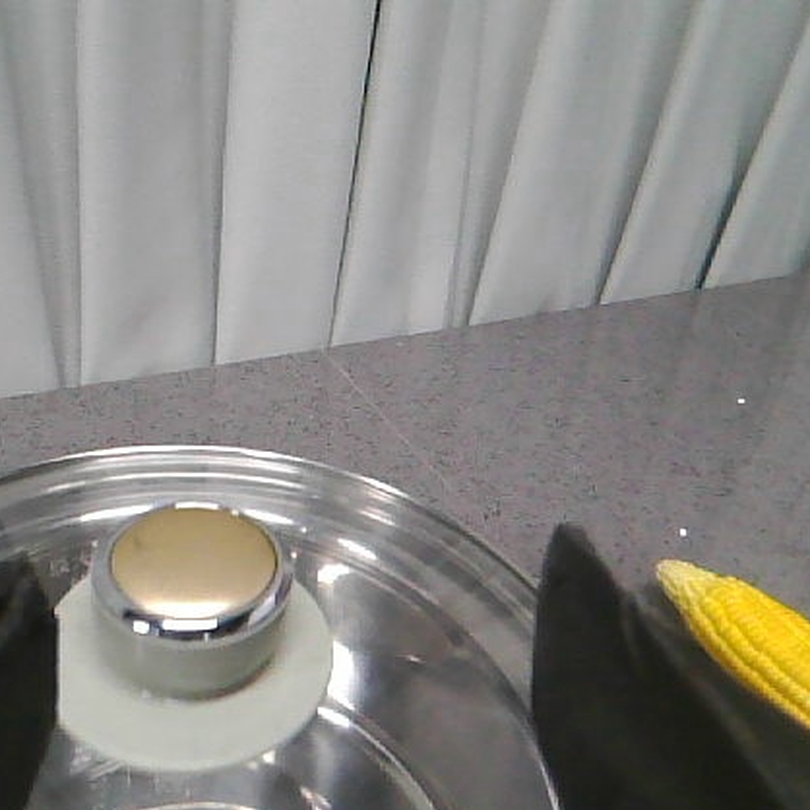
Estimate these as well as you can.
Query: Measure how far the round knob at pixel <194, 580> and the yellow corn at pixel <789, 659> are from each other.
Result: ~12.9 in.
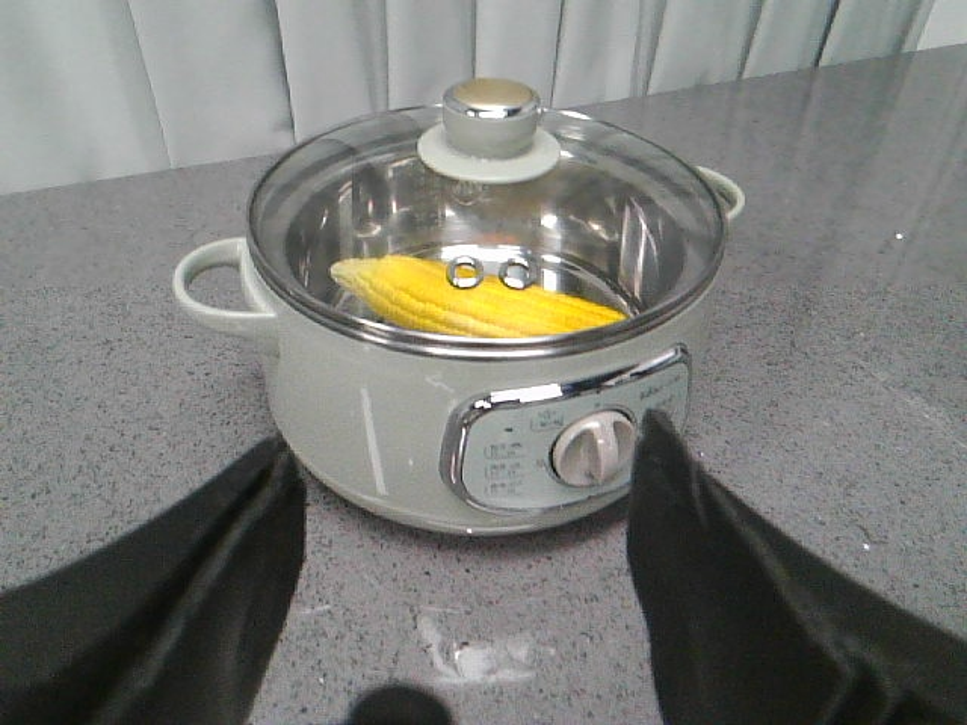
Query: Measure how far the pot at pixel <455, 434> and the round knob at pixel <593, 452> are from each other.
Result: ~2.3 in.
